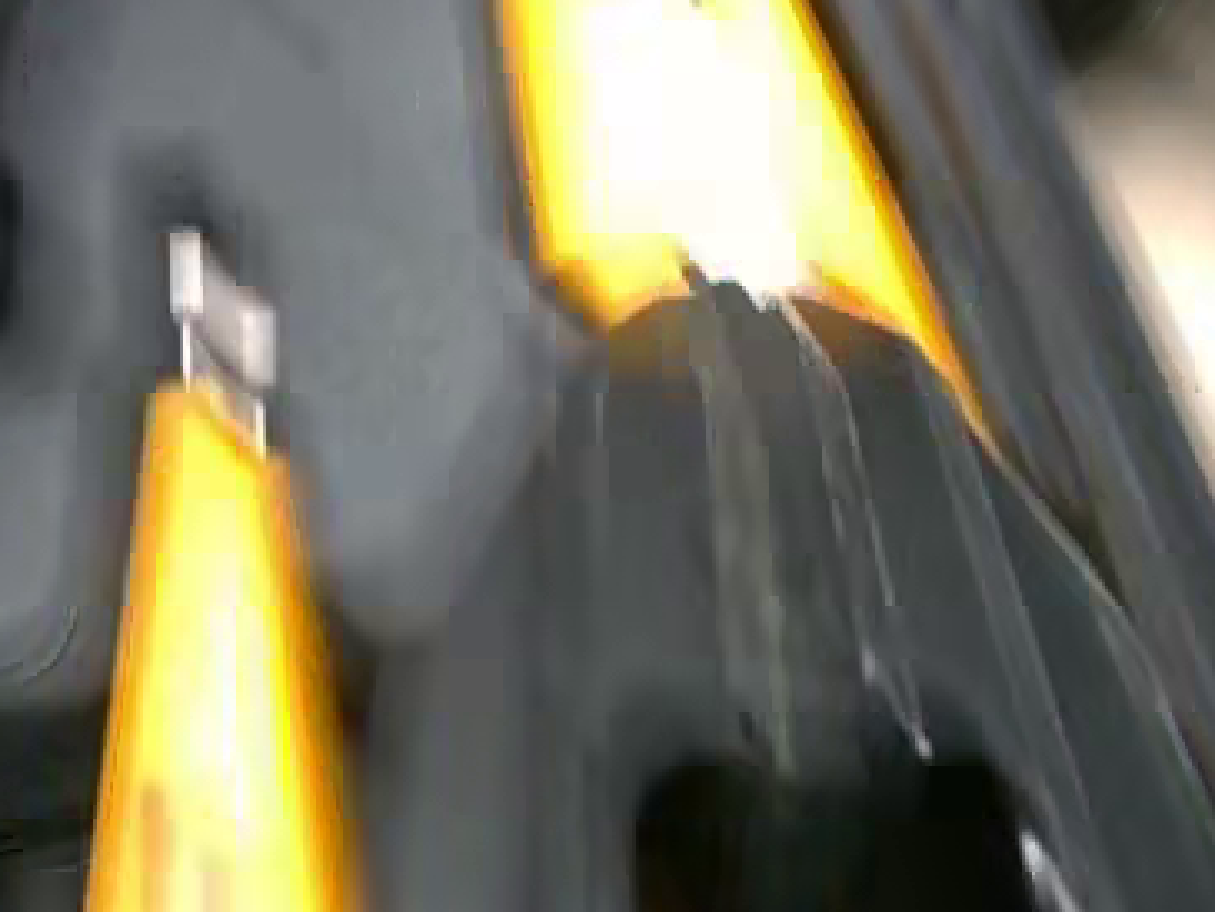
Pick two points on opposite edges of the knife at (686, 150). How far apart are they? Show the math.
True size: about 2.8 cm
Edge pixels: (531, 219), (842, 83)
Size in pixels = sqrt((842 - 531)^2 + (219 - 83)^2) = 339 px
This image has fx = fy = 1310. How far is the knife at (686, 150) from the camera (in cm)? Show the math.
Depth = focal length * true size / size in pixels = 1310 * 2.8 / 339 = 10.8 cm
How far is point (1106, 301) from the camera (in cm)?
9.1
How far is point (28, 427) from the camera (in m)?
0.096
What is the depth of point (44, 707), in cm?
8.6
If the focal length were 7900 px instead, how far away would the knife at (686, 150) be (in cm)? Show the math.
Depth = focal length * true size / size in pixels = 7900 * 2.8 / 339 = 65.3 cm
